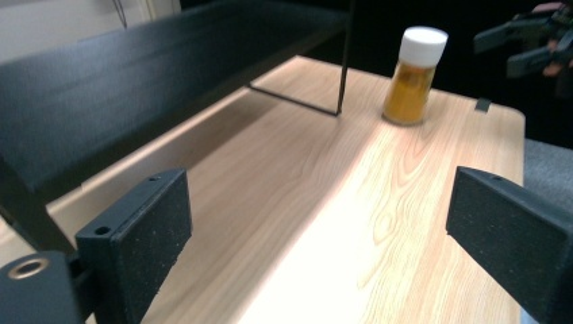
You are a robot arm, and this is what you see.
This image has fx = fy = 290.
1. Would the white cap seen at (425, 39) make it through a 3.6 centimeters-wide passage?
no
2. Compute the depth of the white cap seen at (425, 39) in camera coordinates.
It's 49.4 centimeters away.
